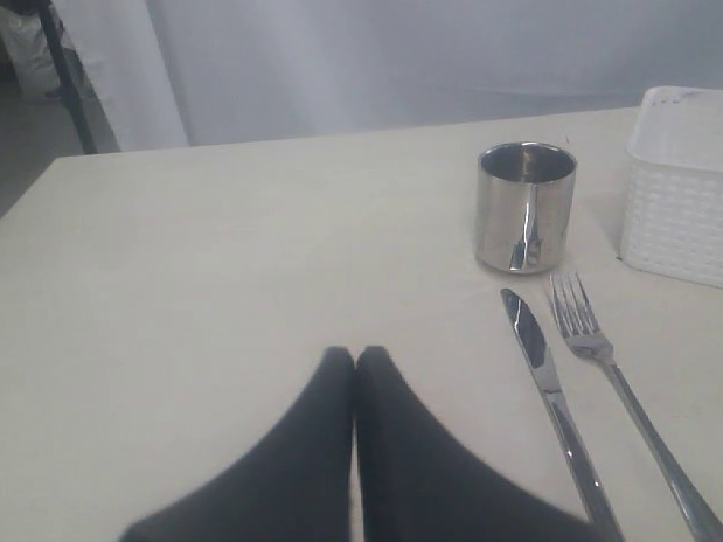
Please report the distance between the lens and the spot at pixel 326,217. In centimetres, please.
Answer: about 53.3 centimetres
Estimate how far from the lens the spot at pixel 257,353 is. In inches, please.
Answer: about 15.5 inches
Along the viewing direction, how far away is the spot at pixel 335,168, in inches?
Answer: about 24.3 inches
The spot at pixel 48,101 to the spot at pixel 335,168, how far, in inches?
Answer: about 111.2 inches
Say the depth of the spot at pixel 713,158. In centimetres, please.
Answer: about 47.2 centimetres
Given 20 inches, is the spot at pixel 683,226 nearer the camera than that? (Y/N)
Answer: Y
